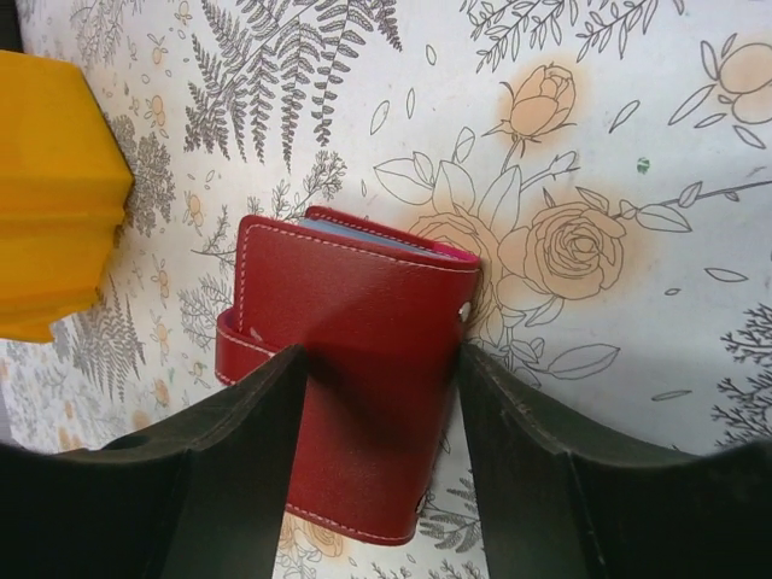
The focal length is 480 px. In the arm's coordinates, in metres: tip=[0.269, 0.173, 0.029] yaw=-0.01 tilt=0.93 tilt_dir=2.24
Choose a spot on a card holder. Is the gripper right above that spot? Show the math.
Card holder: pixel (374, 296)
Spot straight below the gripper: (381, 357)
Gap right in the image ≈ 0.004 m
Gap up in the image ≈ 0.020 m
Image right, in the arm's axes = (cos(yaw), sin(yaw)) = (cos(-0.01), sin(-0.01)) = (1.000, -0.010)
Image up, in the arm's axes = (-sin(yaw), cos(yaw)) = (0.010, 1.000)
Move = gap right × image right + gap up × image up = 0.004 × (1.000, -0.010) + 0.020 × (0.010, 1.000) = (0.004, 0.020) m
Goal = tip + move = (0.269, 0.173) + (0.004, 0.020) = (0.273, 0.193) m
Length of the move = √(0.004² + 0.020²) = 0.02040 m
Lined up (within 0.02 m)? 0.02040 ≥ 0.02, so no
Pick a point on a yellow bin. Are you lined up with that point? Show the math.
Yellow bin: pixel (65, 175)
Spot straight below the gripper: (381, 357)
Gap right in the image ≈ -0.203 m
Gap up in the image ≈ 0.062 m
Image right, in the arm's axes = (cos(yaw), sin(yaw)) = (cos(-0.01), sin(-0.01)) = (1.000, -0.010)
Image up, in the arm's axes = (-sin(yaw), cos(yaw)) = (0.010, 1.000)
Move = gap right × image right + gap up × image up = -0.203 × (1.000, -0.010) + 0.062 × (0.010, 1.000) = (-0.202, 0.064) m
Goal = tip + move = (0.269, 0.173) + (-0.202, 0.064) = (0.067, 0.237) m
Length of the move = √((-0.202)² + 0.064²) = 0.212 m
Lined up (within 0.02 m)? 0.212 ≥ 0.02, so no
